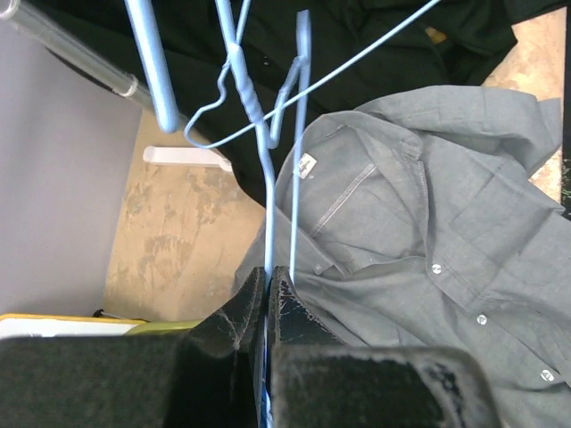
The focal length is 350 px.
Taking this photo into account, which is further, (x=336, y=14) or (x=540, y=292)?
(x=336, y=14)

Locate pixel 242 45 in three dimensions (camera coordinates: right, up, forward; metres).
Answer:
(-0.064, 0.230, 0.464)

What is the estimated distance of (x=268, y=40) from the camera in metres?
0.451

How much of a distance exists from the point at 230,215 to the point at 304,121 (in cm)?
20.6

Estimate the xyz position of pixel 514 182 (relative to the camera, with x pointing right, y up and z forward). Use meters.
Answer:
(0.253, 0.039, 0.387)

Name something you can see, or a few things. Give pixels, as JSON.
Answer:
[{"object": "hanger", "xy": [270, 214]}]

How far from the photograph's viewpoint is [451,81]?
1.537 ft

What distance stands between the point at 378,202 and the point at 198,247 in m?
0.309

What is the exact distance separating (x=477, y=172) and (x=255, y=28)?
1.089 feet

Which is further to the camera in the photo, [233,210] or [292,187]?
[233,210]

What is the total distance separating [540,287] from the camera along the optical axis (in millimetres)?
350

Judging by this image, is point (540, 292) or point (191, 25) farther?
point (191, 25)

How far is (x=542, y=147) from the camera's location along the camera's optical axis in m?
0.396

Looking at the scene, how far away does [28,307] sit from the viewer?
0.520 m

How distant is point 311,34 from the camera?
1.519ft

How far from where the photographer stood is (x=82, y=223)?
1.948 ft

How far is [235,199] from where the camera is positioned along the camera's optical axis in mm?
581

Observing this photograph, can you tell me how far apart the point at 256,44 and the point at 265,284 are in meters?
0.414
